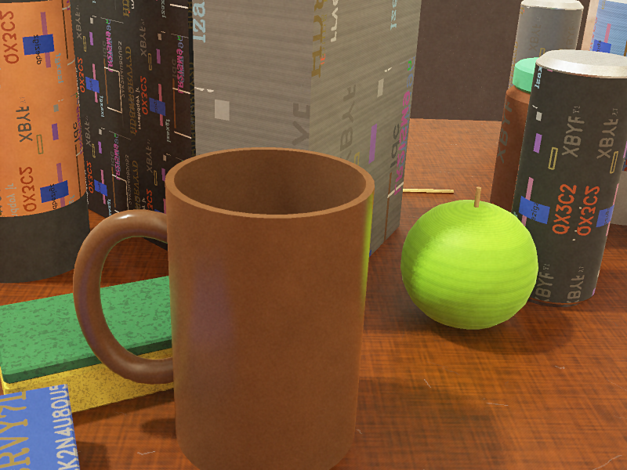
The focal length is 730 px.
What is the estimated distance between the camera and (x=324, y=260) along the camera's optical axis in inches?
9.46

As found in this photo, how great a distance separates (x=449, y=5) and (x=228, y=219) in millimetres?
2779

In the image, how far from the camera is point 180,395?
27.6 cm

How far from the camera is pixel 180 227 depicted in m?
0.244

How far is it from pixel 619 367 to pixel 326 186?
0.585 ft

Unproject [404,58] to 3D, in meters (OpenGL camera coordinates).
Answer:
(0.055, 0.106, -0.437)

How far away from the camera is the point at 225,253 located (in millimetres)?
235

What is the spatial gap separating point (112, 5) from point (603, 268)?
1.106ft

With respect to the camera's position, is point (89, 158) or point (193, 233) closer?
point (193, 233)

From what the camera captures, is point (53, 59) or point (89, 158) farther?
point (89, 158)

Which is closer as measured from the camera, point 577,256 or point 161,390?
point 161,390

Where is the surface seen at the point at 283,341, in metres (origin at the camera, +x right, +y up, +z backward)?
(-0.010, -0.036, -0.247)

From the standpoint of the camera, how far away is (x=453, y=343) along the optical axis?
0.370 m

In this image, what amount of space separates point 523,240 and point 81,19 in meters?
0.294

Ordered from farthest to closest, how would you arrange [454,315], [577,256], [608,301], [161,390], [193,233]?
[608,301] → [577,256] → [454,315] → [161,390] → [193,233]

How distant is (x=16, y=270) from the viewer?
15.96 inches

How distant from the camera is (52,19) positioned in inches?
14.64

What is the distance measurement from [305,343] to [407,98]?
0.251m

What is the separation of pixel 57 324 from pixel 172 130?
0.141 metres

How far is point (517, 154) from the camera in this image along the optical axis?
47.3cm

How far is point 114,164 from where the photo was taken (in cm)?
46.8

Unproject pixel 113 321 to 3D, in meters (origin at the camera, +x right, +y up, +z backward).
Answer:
(-0.088, -0.038, -0.322)

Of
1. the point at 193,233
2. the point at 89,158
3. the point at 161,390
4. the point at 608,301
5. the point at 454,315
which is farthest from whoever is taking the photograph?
the point at 89,158
